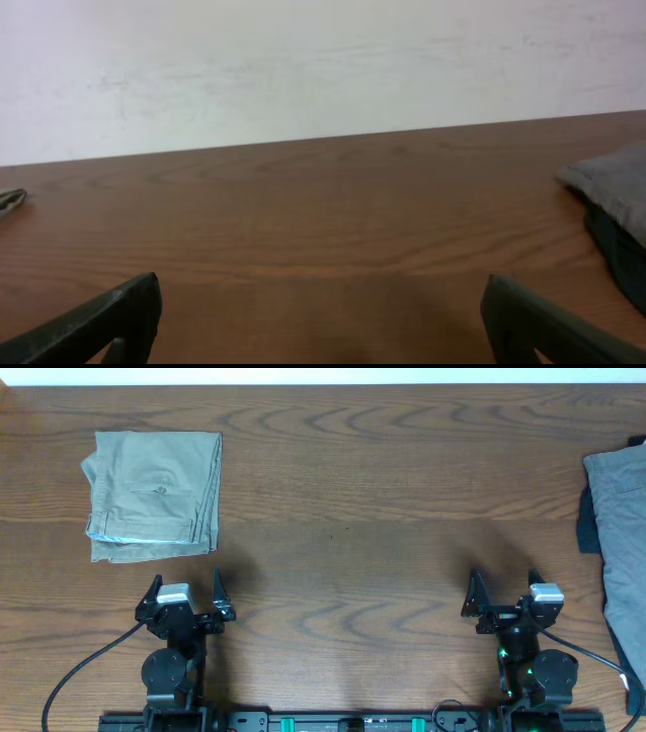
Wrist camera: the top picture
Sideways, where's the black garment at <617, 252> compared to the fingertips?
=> 26.6 cm right
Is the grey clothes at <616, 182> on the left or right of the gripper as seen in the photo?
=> right
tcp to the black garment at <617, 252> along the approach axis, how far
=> 16.9 cm
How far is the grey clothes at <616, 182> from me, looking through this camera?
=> 34.1 cm
